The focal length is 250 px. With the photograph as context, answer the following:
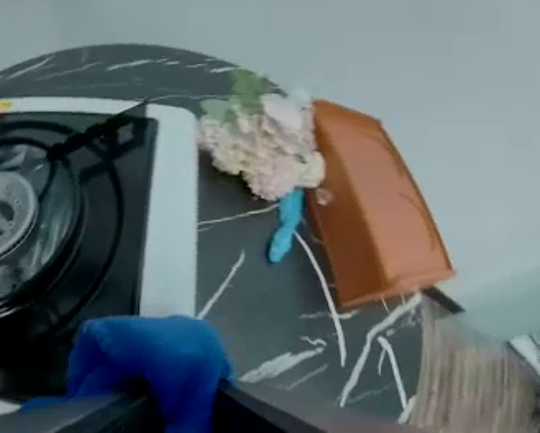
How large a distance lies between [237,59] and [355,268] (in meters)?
0.519

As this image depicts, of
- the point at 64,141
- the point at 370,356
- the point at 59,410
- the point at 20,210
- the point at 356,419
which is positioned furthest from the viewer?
the point at 370,356

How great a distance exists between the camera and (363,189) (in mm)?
288

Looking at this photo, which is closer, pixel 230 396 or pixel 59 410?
pixel 59 410

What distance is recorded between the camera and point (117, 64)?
13.37 inches

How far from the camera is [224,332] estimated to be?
20.6cm

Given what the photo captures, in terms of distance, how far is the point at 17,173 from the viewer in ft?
0.368

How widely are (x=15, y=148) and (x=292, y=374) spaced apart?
1.018 ft

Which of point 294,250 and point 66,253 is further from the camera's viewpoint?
point 294,250

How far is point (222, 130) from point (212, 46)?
0.377 meters

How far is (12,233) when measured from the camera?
0.308ft

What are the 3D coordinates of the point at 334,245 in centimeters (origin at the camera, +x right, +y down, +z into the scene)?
(7.5, 3.2, 29.9)

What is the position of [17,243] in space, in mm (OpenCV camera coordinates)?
(-142, 10, 94)

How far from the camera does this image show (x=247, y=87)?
303 mm

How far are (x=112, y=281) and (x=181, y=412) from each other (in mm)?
79

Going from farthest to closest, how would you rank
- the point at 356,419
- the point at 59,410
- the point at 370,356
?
the point at 370,356, the point at 356,419, the point at 59,410

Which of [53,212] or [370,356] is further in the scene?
[370,356]

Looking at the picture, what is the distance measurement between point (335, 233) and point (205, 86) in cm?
30.7

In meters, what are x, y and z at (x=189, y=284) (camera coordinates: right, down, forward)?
(-0.047, 0.040, 0.138)

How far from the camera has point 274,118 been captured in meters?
0.246

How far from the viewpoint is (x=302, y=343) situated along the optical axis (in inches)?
9.34

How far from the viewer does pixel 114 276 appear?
0.114 metres

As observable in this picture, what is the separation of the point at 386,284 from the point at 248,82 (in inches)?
10.73
